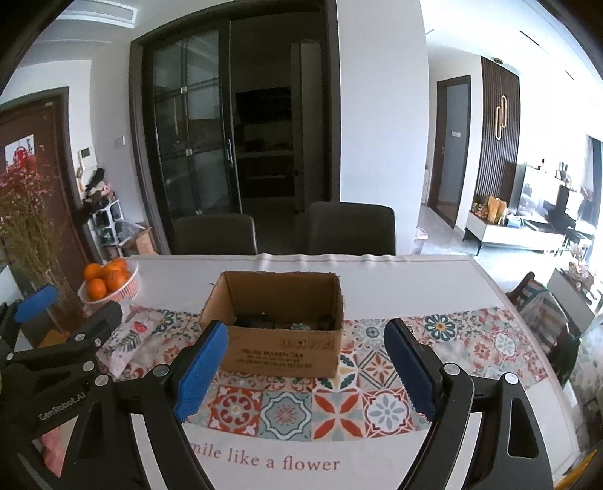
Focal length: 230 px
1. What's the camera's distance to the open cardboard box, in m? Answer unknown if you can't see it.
0.36
